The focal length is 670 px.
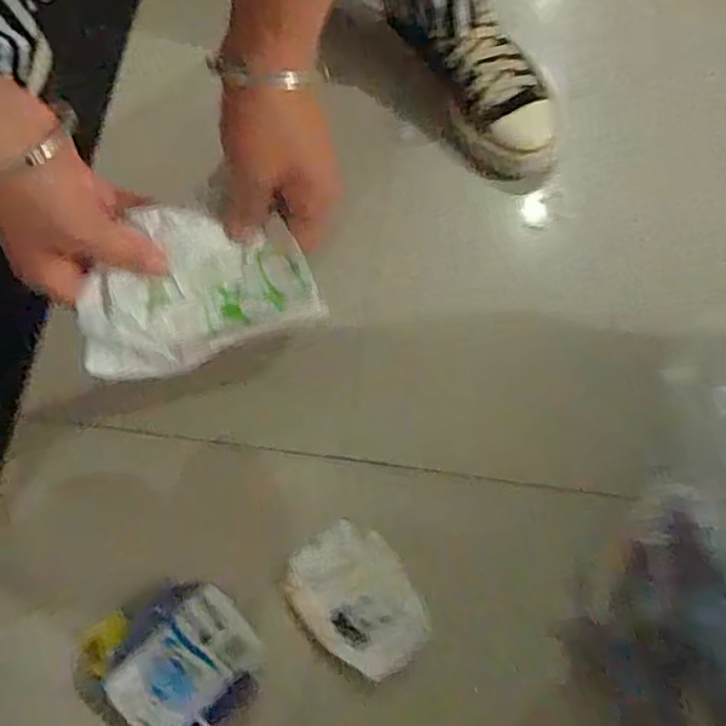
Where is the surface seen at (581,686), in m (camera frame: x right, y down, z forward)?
(0.160, 0.237, 0.493)

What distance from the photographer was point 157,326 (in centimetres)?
38.0

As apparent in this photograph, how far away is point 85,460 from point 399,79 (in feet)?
1.497

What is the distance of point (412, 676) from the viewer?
20.79 inches

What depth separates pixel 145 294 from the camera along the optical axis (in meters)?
0.386

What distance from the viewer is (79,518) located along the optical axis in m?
0.572

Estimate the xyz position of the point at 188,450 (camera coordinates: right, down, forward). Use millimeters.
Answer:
(-152, 76, 585)

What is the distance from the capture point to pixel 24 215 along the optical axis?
0.332m

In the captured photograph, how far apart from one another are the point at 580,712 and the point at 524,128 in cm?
48.0

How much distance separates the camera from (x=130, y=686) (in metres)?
0.492

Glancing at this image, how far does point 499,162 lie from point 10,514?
53.7cm

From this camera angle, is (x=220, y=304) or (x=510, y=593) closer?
(x=220, y=304)

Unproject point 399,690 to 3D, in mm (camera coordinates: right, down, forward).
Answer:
(29, 255, 524)

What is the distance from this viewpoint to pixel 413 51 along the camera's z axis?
25.13 inches

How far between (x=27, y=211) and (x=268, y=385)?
0.306m

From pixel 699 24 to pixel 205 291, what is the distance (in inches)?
38.64

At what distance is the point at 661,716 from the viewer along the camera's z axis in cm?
45.9

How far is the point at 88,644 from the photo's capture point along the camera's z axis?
526mm

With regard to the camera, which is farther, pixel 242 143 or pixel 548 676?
pixel 548 676

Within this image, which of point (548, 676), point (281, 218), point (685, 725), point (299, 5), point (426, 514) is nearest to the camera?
point (299, 5)

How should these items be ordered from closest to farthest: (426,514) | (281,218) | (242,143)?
(242,143) → (281,218) → (426,514)

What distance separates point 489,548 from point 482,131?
0.376 metres

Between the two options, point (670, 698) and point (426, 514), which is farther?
point (426, 514)
